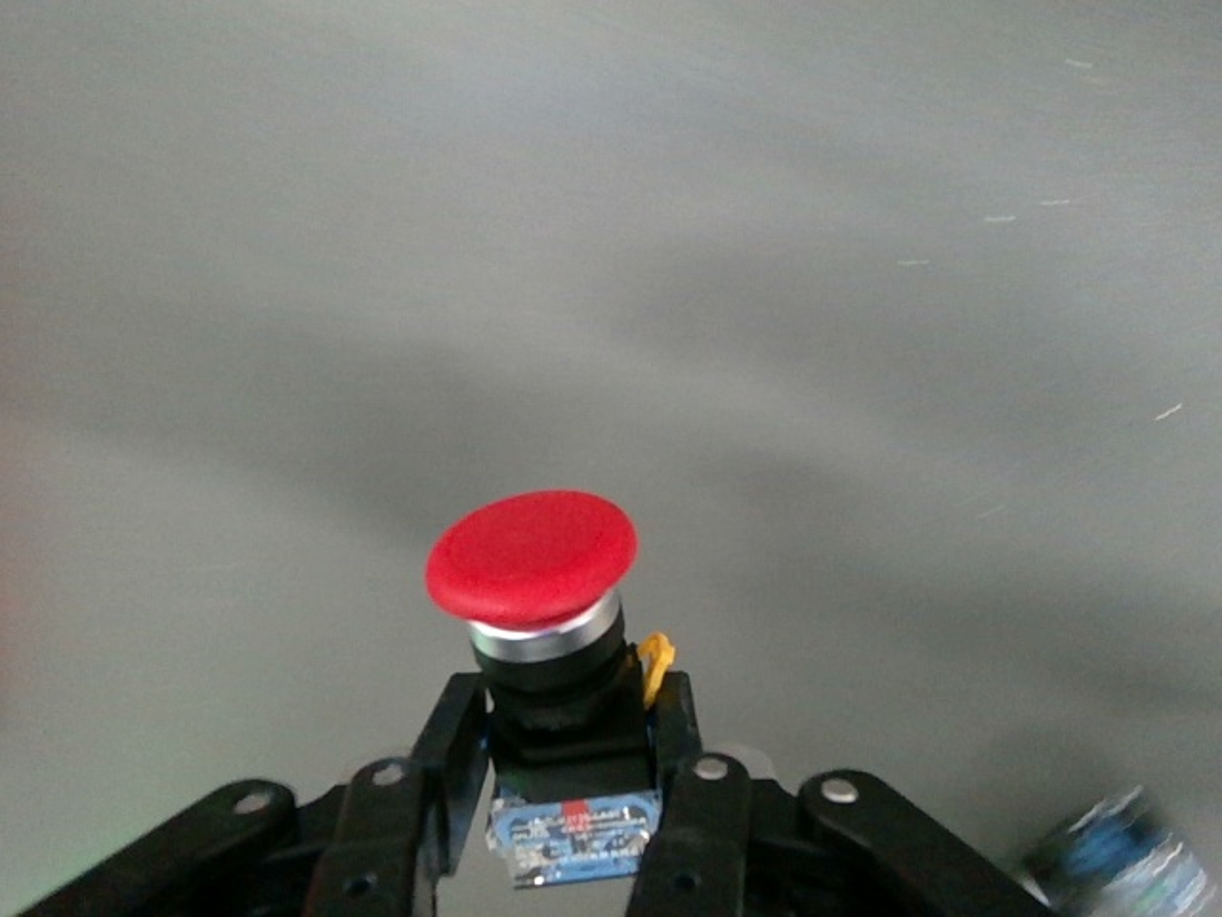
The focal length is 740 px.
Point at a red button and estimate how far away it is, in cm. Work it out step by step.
Position in the image: (527, 562)
Edges: (428, 560), (632, 560)
Span in the image = 632 - 428 = 204 px
Actual span ~ 3.7 cm
Distance from the camera = focal length * actual span / span in the image = 740 * 3.7 / 204 = 13.4 cm
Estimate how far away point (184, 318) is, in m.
0.24
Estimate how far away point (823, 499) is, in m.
0.24
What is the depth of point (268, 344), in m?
0.24
